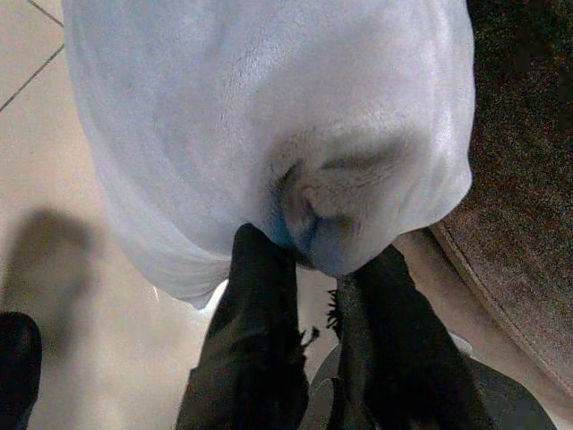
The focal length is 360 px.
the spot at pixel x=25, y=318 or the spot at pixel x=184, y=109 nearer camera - The spot at pixel x=184, y=109.
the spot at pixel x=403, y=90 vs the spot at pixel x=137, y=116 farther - The spot at pixel x=137, y=116.
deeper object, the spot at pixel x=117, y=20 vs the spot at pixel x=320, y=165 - The spot at pixel x=117, y=20.
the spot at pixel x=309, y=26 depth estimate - 6.3 cm.
